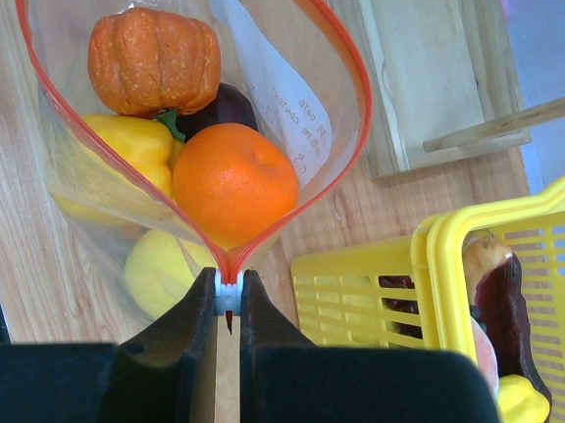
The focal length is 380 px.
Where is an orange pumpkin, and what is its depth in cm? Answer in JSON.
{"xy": [154, 60], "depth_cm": 19.8}
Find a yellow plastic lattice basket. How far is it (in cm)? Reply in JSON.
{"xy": [339, 294], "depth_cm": 31.3}
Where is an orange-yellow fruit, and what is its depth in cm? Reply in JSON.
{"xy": [234, 182], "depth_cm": 20.5}
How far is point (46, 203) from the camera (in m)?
0.340
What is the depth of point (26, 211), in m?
0.334
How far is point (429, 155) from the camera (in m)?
0.441
